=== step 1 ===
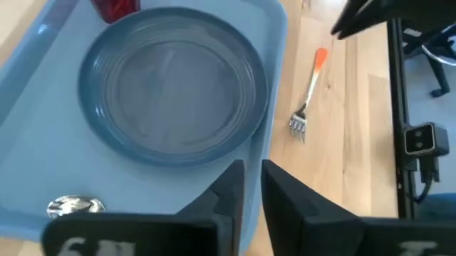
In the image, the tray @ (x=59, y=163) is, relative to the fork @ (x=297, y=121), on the left.
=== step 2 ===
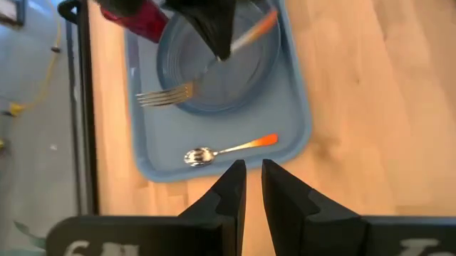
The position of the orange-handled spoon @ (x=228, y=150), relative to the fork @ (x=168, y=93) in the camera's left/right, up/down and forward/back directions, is 0.121 metres right, 0.109 metres down and 0.049 metres back.
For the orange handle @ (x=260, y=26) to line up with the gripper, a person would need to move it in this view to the left.
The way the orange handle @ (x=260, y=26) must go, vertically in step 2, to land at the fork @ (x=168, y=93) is down.
